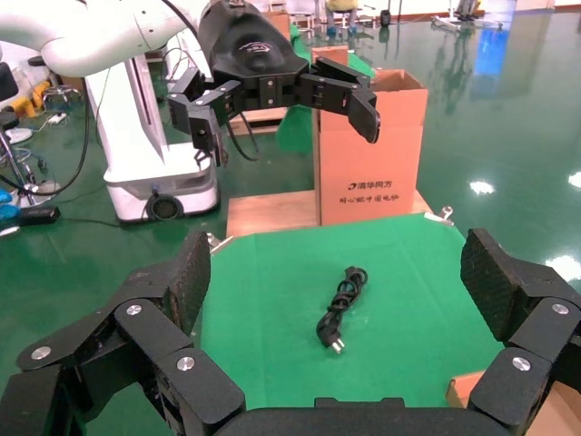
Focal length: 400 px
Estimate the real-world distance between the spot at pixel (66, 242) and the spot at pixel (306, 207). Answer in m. I get 1.26 m.
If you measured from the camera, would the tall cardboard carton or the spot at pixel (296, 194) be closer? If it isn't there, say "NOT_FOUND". The nearer one is the tall cardboard carton.
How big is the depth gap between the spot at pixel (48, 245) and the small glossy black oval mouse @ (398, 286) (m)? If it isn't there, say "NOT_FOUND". NOT_FOUND
